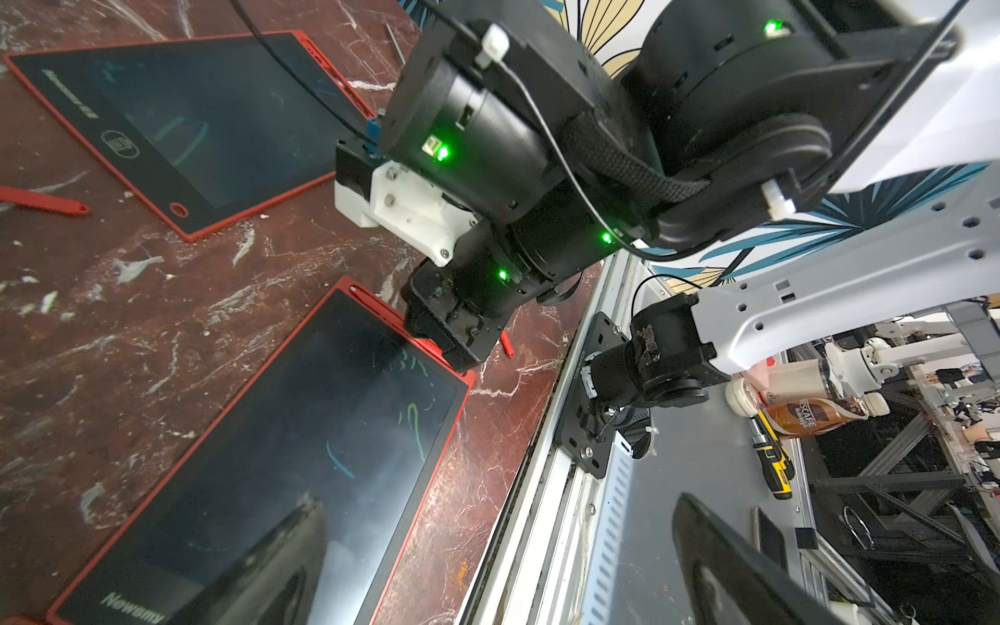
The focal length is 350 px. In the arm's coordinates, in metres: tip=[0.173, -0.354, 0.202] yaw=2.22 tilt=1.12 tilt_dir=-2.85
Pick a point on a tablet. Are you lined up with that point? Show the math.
Tablet: at (362, 396)
Where the gripper would land if lowered straight down: (327, 522)
Error right in the image ≈ 0.006 m
Error up in the image ≈ 0.079 m
Image right, in the arm's axes = (cos(yaw), sin(yaw)) = (cos(2.22), sin(2.22)) = (-0.605, 0.797)
Image up, in the arm's axes = (-sin(yaw), cos(yaw)) = (-0.797, -0.605)
Move = error right · image right + error up · image up = 0.006 · (-0.605, 0.797) + 0.079 · (-0.797, -0.605) = (-0.067, -0.043) m
Target = tip + move = (0.173, -0.354) + (-0.067, -0.043) = (0.106, -0.397) m
Distance to move = √((-0.067)² + (-0.043)²) = 0.080 m
Lined up (within 0.02 m)? 0.080 ≥ 0.02, so no
